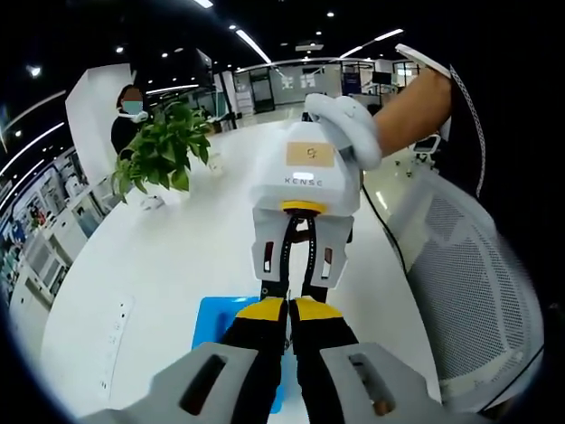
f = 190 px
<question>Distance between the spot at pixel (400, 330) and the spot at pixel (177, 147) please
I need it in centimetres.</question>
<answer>Around 65.6cm</answer>
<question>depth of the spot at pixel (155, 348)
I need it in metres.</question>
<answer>Around 0.221m</answer>
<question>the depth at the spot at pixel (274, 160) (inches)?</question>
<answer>Around 3.9in</answer>
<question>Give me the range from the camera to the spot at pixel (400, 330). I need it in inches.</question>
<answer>Around 8.1in</answer>
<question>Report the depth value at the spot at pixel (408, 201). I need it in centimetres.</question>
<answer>Around 32.4cm</answer>
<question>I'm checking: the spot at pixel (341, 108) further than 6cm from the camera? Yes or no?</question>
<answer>Yes</answer>
